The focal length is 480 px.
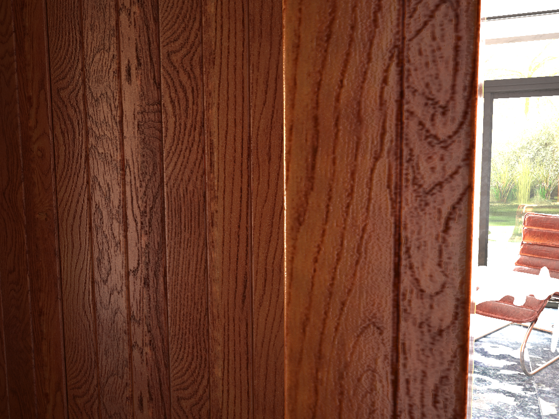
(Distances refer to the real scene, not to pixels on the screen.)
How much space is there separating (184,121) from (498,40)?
4028mm

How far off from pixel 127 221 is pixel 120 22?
1.61 feet

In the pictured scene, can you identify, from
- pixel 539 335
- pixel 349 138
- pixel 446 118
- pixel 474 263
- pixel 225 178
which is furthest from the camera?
pixel 539 335

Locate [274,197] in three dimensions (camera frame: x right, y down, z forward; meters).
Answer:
(-0.01, -0.03, 1.07)

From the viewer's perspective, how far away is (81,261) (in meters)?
1.31

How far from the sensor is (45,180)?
133 centimetres

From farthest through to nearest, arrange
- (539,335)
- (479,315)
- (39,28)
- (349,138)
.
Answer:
1. (479,315)
2. (539,335)
3. (39,28)
4. (349,138)

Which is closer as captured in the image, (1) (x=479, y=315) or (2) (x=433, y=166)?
(2) (x=433, y=166)

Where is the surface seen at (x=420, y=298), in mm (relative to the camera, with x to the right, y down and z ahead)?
(110, 70, 378)

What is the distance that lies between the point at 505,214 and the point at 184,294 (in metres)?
3.99

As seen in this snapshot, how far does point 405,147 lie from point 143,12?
0.98 meters

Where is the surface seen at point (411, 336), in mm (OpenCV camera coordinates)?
(105, 101, 384)

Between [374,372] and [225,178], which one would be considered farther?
[225,178]

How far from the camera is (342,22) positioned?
381mm

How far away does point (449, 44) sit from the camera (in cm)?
35

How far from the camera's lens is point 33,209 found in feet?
4.45

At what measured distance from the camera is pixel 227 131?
1.10 metres

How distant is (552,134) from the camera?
13.9 feet

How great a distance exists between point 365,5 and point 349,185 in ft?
0.46

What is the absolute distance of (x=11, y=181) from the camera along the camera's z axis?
138cm

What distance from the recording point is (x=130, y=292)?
125cm

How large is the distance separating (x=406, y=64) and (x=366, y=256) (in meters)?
0.15

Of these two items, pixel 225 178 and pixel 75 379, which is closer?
pixel 225 178
